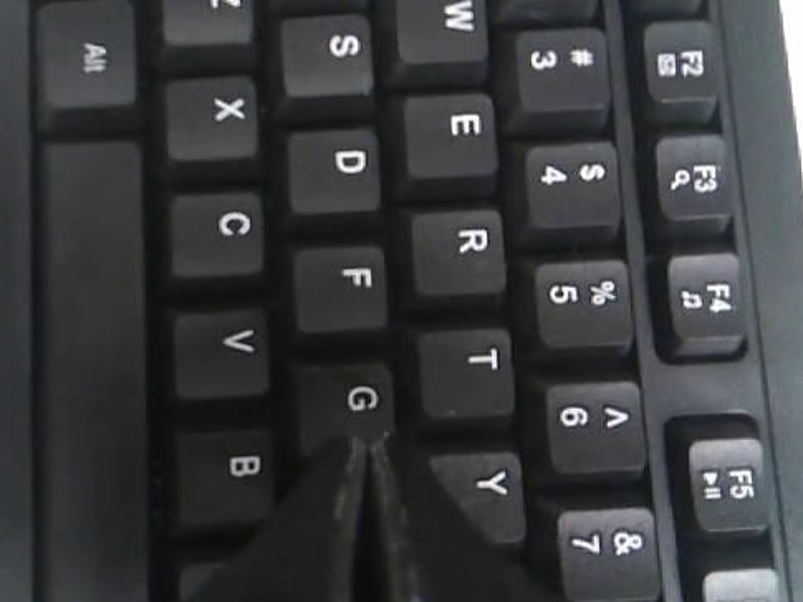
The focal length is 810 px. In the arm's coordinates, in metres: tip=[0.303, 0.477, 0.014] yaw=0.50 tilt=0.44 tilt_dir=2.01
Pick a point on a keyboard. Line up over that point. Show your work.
Keyboard: pixel (270, 202)
Spot straight below the gripper: (365, 533)
Offset right in the image ≈ -0.016 m
Offset up in the image ≈ 0.052 m
Image right, in the arm's axes = (cos(yaw), sin(yaw)) = (cos(0.50), sin(0.50)) = (0.878, 0.479)
Image up, in the arm's axes = (-sin(yaw), cos(yaw)) = (-0.479, 0.878)
Move = offset right × image right + offset up × image up = -0.016 × (0.878, 0.479) + 0.052 × (-0.479, 0.878) = (-0.039, 0.038) m
Target = tip + move = (0.303, 0.477) + (-0.039, 0.038) = (0.264, 0.515) m
Distance to move = √((-0.039)² + 0.038²) = 0.054 m
Lined up to begin with (within 0.02 m)? 0.054 ≥ 0.02, so no
